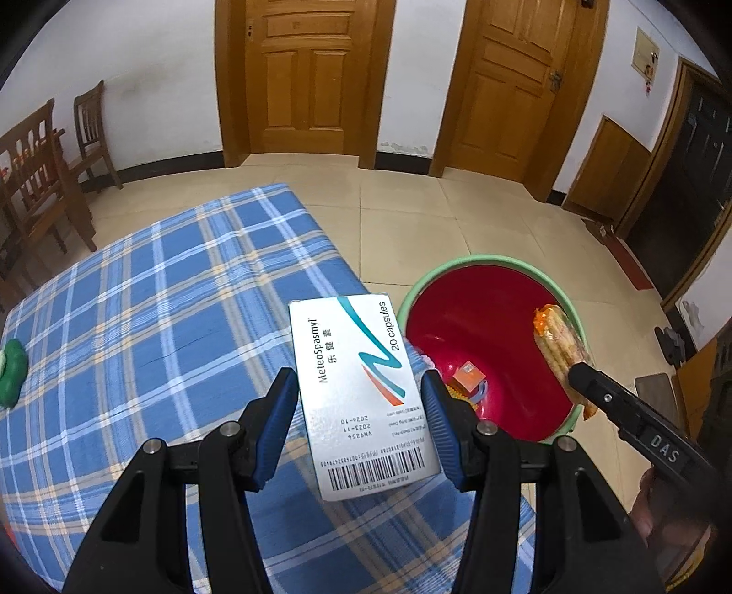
camera distance: the point at <295, 109> less than the blue plaid table located at <151, 320>?
Answer:
no
How far is the bin located at <484, 329> away from the blue plaid table located at <151, 320>, in inches? A rough figure will do.
Answer:
18 inches
Tell me how far into the scene the snack bag located at <560, 347> sits, measured from the camera. [inches] A rough figure will do.
Answer:
6 inches
What's the distance to the white medicine box located at <361, 392> from the camera position, in inches? A rough figure will do.
Answer:
4 inches
